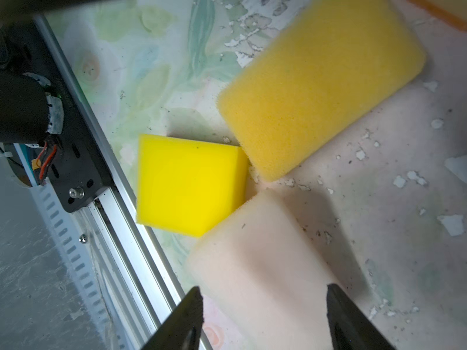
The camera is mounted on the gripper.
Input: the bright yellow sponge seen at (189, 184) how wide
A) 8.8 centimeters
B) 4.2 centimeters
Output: A)
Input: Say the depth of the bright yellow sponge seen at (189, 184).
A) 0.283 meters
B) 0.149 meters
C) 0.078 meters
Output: B)
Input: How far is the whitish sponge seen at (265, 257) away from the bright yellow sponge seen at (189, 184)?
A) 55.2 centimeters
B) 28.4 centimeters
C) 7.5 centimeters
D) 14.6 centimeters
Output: C)
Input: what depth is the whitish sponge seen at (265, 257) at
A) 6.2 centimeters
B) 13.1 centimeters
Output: B)
